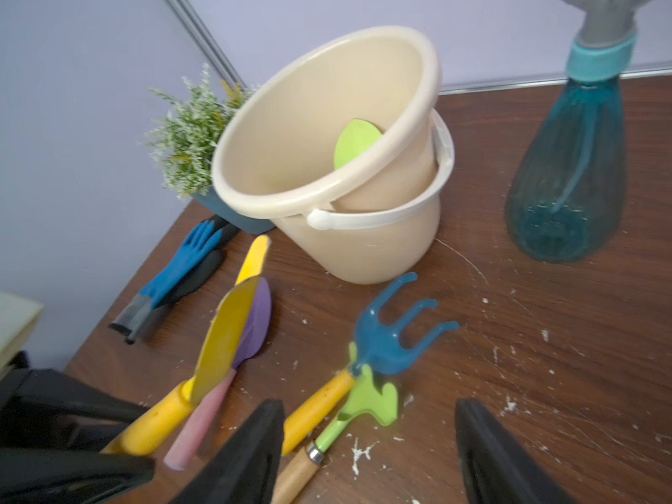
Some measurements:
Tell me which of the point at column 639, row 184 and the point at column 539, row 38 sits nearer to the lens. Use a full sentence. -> Of the point at column 539, row 38 and the point at column 639, row 184, the one nearer the lens is the point at column 639, row 184.
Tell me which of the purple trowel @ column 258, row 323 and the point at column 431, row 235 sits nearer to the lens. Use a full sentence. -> Of the point at column 431, row 235 and the purple trowel @ column 258, row 323, the one nearer the lens is the point at column 431, row 235.
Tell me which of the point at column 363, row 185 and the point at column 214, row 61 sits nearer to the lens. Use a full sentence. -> Of the point at column 214, row 61 and the point at column 363, row 185, the one nearer the lens is the point at column 363, row 185.
